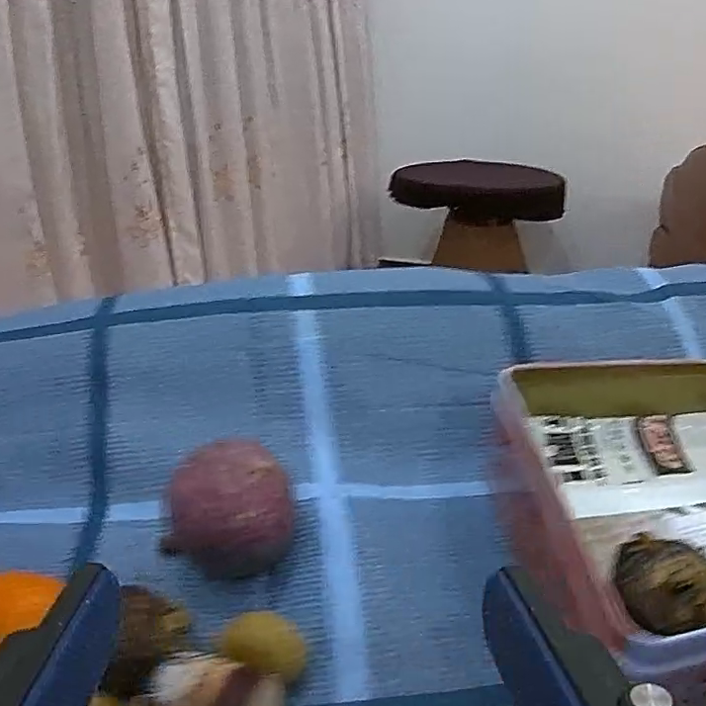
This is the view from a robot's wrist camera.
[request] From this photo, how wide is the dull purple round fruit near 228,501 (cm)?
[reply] 4.4 cm.
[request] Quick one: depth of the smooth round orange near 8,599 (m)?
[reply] 0.162 m.
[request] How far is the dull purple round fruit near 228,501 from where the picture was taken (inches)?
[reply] 7.9 in.
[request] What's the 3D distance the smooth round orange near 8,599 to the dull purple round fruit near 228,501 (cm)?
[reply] 7.9 cm.
